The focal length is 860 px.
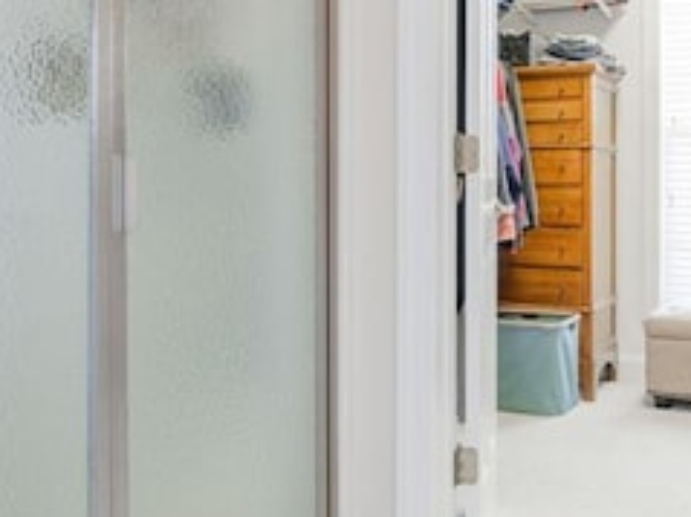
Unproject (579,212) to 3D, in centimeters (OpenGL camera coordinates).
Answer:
(106, 21, -374)

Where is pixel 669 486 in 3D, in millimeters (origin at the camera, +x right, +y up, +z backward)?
(1070, -747, -2769)

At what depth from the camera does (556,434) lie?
337 cm

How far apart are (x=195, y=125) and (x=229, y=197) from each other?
167mm

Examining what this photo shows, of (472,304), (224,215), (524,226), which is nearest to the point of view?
(224,215)

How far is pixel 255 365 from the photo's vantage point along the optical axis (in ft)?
5.98

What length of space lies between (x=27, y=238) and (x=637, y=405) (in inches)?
118

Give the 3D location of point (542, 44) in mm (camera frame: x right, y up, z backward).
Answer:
(953, 1033, -3974)

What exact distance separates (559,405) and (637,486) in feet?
2.71

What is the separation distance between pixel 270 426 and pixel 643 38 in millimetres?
2999

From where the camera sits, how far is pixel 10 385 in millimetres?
1348

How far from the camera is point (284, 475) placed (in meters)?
1.92

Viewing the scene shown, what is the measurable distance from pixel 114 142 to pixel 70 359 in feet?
1.14

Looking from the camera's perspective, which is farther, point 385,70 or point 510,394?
point 510,394

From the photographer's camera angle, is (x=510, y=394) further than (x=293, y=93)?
Yes

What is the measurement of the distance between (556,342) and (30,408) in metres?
2.58

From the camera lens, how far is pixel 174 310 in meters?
1.62

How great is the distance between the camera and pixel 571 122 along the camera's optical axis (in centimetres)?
369

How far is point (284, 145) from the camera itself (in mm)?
1853

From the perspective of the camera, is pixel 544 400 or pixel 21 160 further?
pixel 544 400

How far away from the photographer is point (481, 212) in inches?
79.6

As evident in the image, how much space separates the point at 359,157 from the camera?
1.98 m

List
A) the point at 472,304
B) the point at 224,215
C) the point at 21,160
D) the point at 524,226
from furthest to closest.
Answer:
1. the point at 524,226
2. the point at 472,304
3. the point at 224,215
4. the point at 21,160
